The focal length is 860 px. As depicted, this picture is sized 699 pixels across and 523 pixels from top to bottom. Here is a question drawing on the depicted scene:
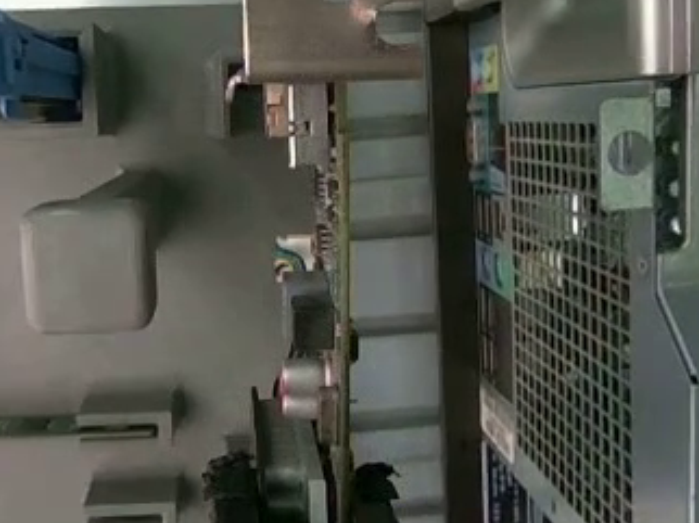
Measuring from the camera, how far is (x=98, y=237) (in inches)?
7.25

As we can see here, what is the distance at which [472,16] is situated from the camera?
0.294 metres

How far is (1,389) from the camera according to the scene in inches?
12.85

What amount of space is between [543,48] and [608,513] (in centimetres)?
13.2

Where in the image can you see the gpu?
(324, 268)

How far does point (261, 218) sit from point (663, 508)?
18.1 centimetres

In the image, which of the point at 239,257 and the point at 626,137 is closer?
the point at 626,137

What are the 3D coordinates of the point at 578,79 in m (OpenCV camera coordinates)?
(0.058, -0.047, 0.227)

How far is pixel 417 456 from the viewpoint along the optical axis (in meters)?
0.361

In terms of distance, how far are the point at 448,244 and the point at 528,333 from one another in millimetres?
59

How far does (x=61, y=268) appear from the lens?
0.605 ft

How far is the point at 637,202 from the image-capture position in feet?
0.631

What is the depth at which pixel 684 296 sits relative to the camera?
0.195m

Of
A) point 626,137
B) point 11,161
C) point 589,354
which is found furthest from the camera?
point 11,161

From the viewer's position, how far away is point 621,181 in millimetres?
191

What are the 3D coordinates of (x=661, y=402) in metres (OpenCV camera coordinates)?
(0.068, 0.031, 0.198)

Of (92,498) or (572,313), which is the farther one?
(92,498)

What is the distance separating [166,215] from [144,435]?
0.083 metres
